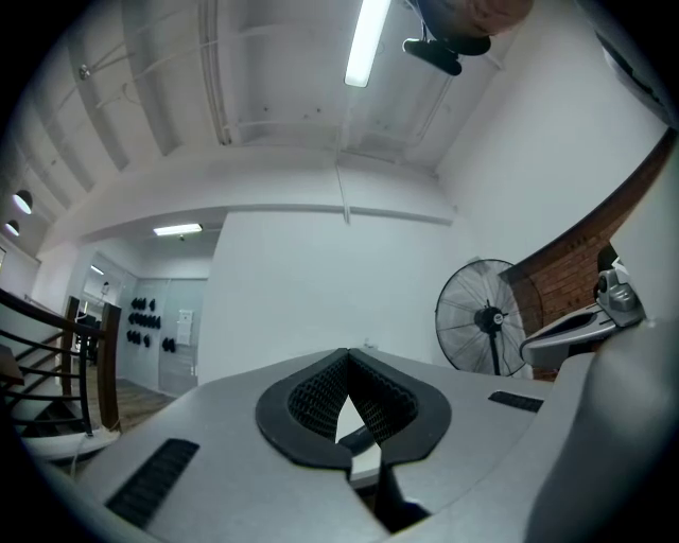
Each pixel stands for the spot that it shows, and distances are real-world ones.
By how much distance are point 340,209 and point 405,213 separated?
0.65m

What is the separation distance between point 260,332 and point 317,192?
123.1 cm

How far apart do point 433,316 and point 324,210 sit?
1.25 m

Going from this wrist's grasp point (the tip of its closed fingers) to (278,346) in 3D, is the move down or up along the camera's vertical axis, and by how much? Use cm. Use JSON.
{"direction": "down", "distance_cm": 39.2}

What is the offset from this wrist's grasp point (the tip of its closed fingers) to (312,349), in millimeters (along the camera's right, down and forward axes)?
(-187, 412, 768)

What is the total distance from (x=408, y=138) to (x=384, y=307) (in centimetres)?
213.2

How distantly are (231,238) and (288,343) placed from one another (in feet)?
2.98

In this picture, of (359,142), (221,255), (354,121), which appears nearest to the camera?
(221,255)

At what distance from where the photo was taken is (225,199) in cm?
118.0

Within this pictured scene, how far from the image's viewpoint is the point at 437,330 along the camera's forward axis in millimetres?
885

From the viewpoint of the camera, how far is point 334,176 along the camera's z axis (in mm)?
1521

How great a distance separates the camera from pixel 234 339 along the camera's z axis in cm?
81.3

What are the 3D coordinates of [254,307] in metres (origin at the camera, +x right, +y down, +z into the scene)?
(-0.559, 0.231, 0.922)

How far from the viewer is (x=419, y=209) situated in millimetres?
1537

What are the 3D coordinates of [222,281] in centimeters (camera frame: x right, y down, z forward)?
(-82.8, 7.7, 94.9)

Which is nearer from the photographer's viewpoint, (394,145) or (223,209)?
(223,209)

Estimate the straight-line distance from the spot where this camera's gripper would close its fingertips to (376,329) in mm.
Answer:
967

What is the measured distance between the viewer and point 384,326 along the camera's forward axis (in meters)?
1.01

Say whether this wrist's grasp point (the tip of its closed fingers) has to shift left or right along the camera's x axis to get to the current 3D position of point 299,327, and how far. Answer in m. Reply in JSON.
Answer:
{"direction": "left", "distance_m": 0.269}

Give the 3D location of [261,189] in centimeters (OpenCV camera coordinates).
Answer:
(-74.8, -74.8, 129.1)

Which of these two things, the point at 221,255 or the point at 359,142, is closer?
the point at 221,255

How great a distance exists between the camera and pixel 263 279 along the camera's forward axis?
1.01m

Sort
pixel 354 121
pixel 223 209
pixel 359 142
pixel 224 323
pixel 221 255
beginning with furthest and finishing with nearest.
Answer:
1. pixel 359 142
2. pixel 354 121
3. pixel 223 209
4. pixel 221 255
5. pixel 224 323

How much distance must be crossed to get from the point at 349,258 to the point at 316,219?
455 mm

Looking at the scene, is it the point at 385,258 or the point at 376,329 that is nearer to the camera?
the point at 376,329

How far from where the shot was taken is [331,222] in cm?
132.1

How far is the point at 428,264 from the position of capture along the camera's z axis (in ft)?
4.31
